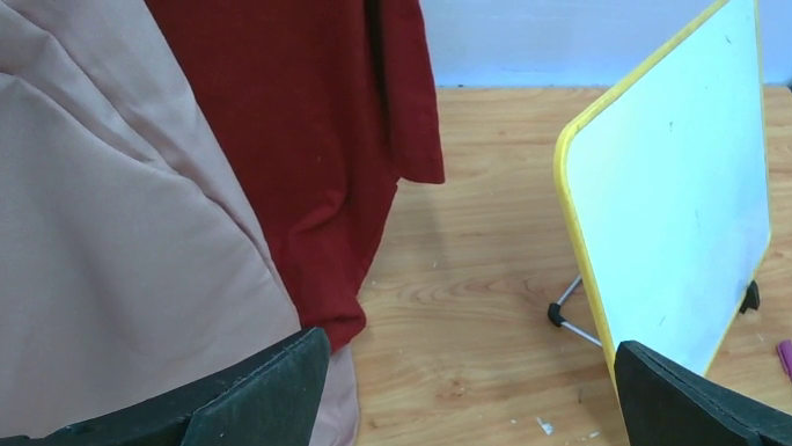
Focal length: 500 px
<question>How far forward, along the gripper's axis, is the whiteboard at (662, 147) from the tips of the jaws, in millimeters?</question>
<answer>210</answer>
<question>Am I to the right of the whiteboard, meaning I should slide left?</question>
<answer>No.</answer>
